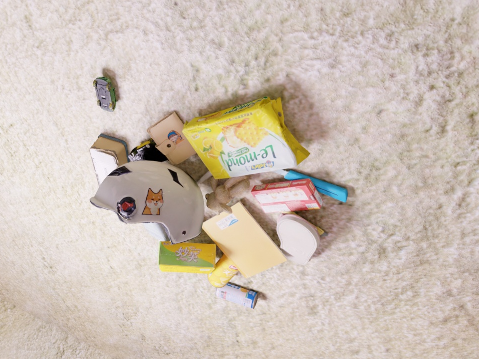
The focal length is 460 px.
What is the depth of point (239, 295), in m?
1.476
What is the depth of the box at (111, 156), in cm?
124.4
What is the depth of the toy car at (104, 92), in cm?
106.2
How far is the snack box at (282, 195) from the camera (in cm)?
105.0
